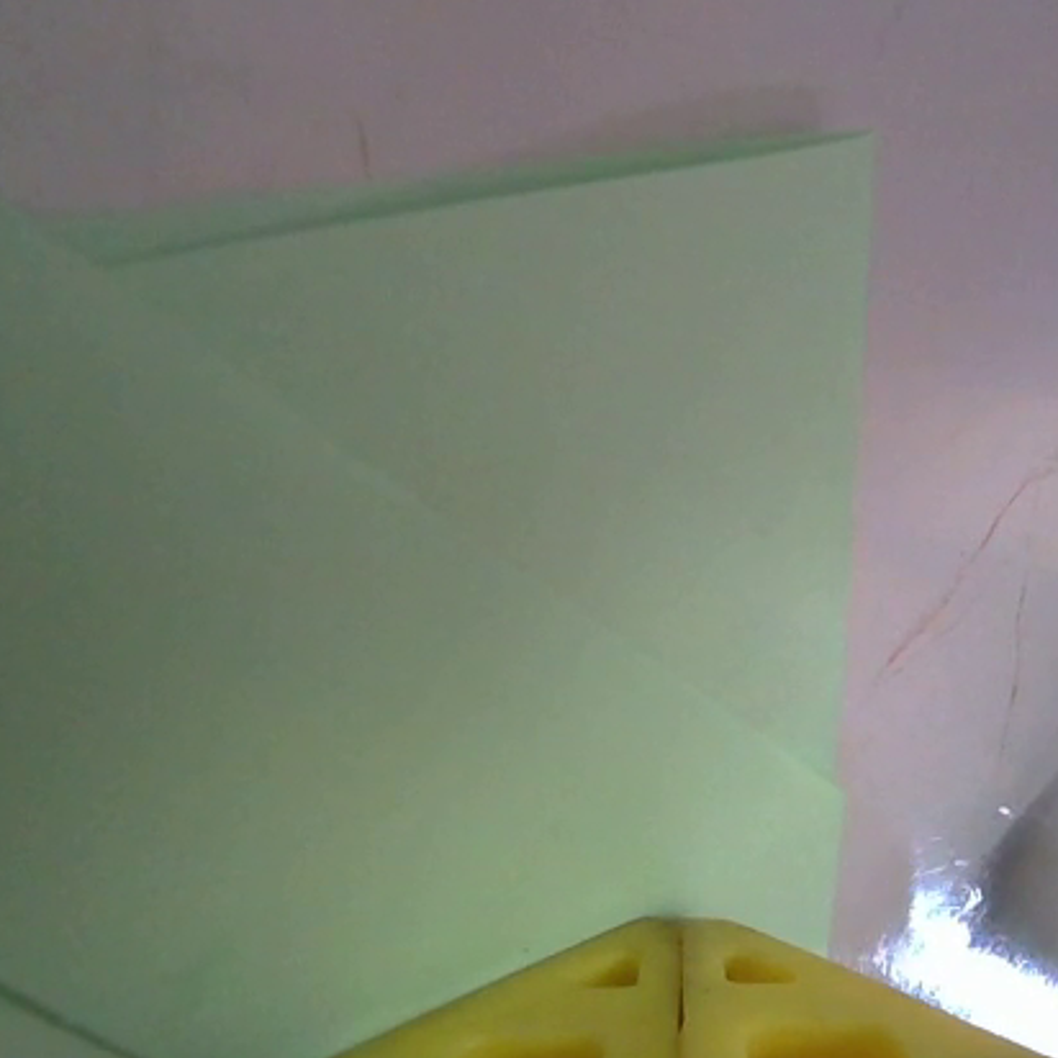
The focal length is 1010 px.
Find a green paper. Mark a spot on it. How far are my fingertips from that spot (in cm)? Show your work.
Where the fingertips would meet: pixel (681, 972), depth ≈ 9.4 cm
Green paper: pixel (227, 758), depth ≈ 5.5 cm
Forward = object depth − fingertip depth = 5.5 − 9.4 = -3.9 cm
Right of the fingertips ≈ -2.5 cm
Down from the fingertips ≈ -2.6 cm
Total distance = √(forward² + right² + down²) = √((-3.9)² + (-2.5)² + (-2.6)²) = 5.3 cm
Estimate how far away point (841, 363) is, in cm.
8.9
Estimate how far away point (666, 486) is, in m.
0.08
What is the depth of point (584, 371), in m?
0.07
